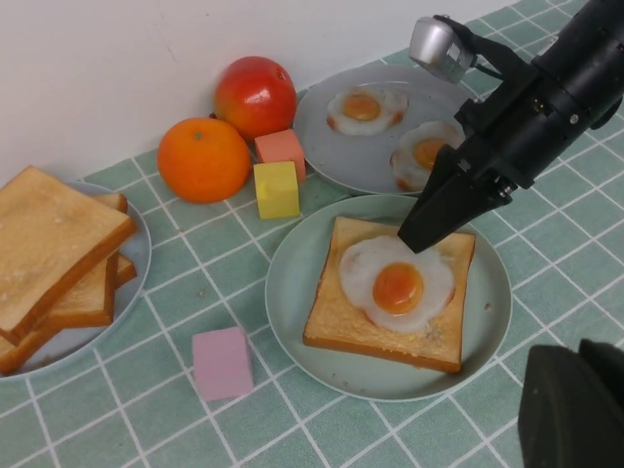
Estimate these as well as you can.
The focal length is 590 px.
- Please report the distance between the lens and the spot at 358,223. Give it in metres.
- Roughly 0.45 metres.
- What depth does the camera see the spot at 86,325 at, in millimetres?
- Looks like 435 millimetres.
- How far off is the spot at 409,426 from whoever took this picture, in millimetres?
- 394 millimetres, roughly.
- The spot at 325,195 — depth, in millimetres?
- Maybe 531 millimetres.
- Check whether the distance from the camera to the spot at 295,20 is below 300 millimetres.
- Nope.
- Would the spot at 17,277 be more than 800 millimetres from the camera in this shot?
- Nope.
